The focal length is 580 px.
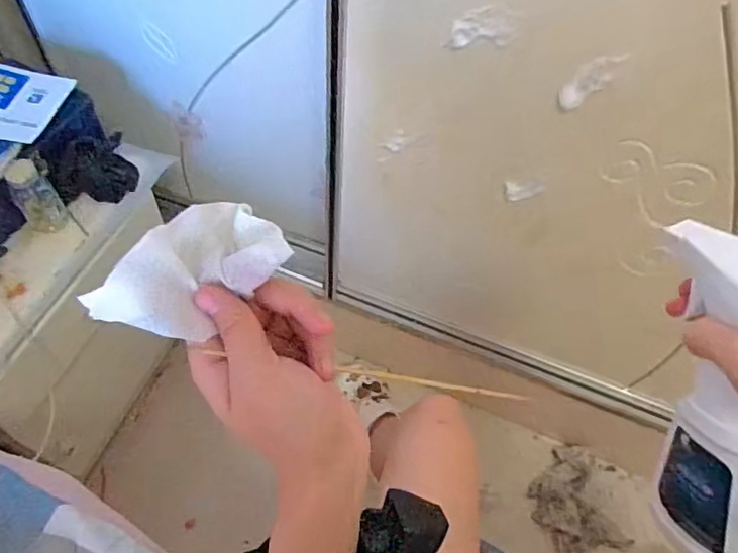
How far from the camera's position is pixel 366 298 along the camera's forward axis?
983 mm

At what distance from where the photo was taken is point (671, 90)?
56.6cm

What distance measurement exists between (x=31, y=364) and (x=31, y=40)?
527 millimetres

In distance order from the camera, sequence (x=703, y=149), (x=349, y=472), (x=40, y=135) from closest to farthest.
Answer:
(x=349, y=472) → (x=703, y=149) → (x=40, y=135)

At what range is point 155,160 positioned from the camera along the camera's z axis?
33.80 inches

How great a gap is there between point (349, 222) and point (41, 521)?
559 mm

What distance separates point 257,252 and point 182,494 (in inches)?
34.55

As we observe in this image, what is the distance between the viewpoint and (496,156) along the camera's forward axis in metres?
0.74

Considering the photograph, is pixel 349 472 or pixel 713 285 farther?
pixel 713 285

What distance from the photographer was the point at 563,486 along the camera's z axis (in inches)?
42.22

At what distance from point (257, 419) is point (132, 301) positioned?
77 mm

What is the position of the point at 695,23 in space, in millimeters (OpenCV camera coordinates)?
(251, -197, 517)

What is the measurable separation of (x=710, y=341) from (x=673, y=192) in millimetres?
337

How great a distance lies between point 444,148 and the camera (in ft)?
2.46

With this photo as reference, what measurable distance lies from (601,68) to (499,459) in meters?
0.76

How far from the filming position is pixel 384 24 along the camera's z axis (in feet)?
2.02

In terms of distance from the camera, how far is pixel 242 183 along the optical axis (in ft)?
3.14

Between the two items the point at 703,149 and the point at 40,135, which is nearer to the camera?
the point at 703,149

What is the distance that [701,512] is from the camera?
0.43 meters

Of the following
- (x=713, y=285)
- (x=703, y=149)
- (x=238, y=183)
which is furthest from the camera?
(x=238, y=183)

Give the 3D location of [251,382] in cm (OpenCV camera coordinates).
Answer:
(-5.3, 4.8, 24.9)

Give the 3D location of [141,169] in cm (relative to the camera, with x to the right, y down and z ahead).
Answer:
(-33.7, -15.5, 82.4)
